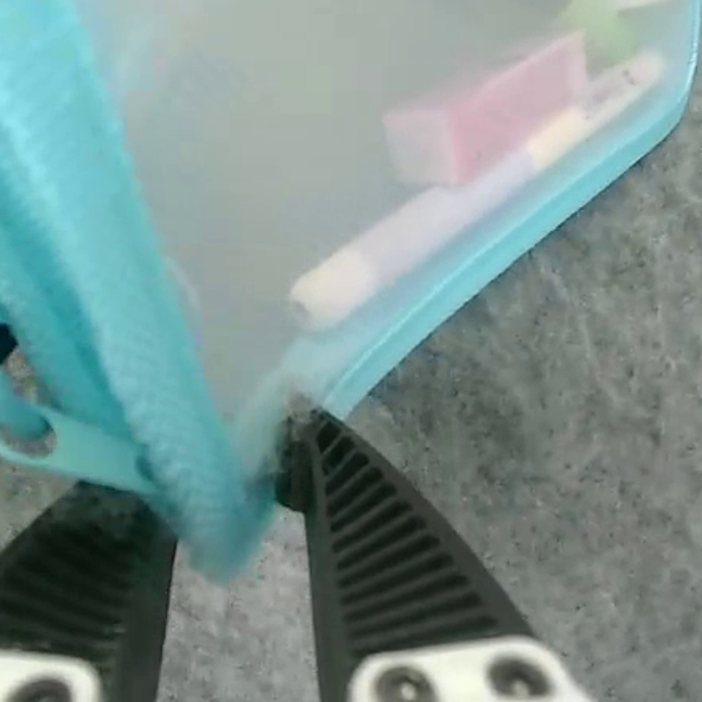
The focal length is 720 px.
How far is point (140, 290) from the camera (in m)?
0.095
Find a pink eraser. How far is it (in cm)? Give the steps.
Location: (448, 136)
Opposite edges: (394, 160), (586, 78)
Apparent span = √((586 - 394)² + (160 - 78)²) = 209 px
Real span ≈ 5.4 cm
Distance = focal length × real span / apparent span = 720 × 5.4 / 209 = 18.6 cm
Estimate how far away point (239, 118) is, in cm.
16.4
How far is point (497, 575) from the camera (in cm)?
20.6
